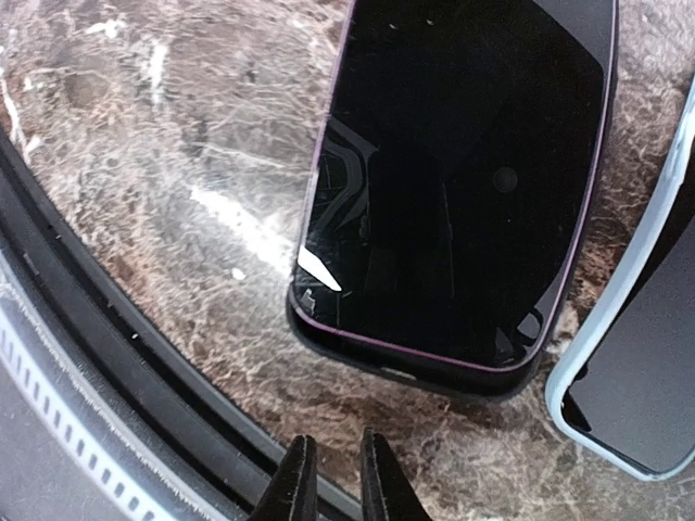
Which has the lower depth value, the point at (446, 223) or the point at (426, 469)?
Answer:
point at (446, 223)
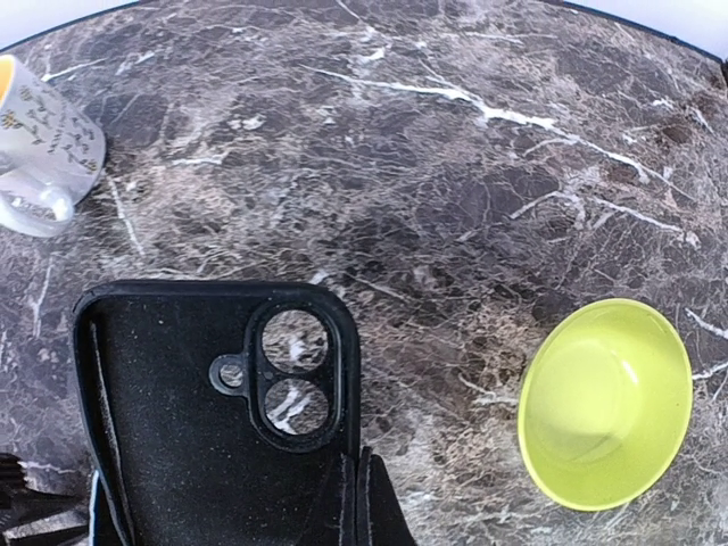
Which has the lower depth value, the point at (133, 306) or the point at (323, 529)?
Answer:
point at (323, 529)
